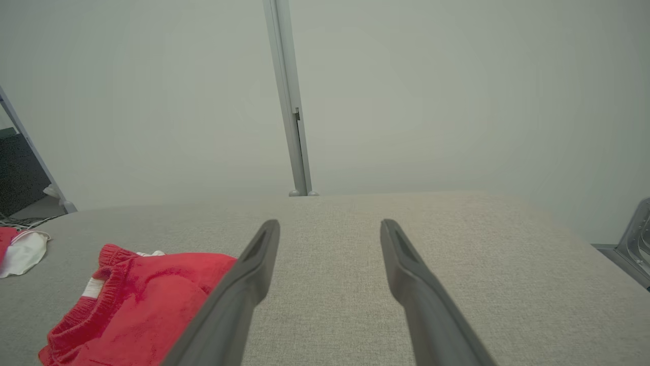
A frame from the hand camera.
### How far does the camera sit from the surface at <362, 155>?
74.6 centimetres

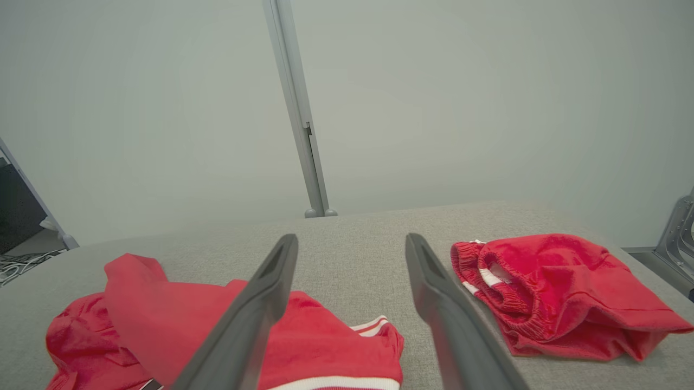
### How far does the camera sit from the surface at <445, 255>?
34.7 centimetres

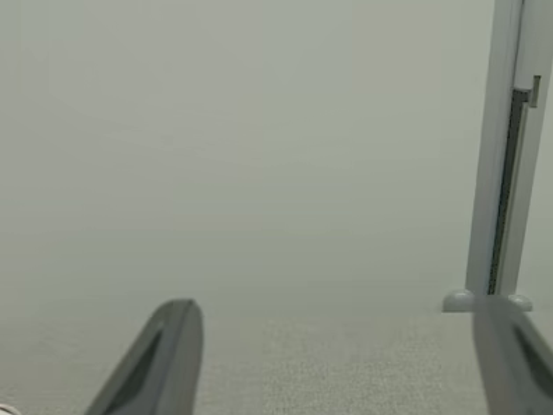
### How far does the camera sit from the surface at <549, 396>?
8.2 centimetres

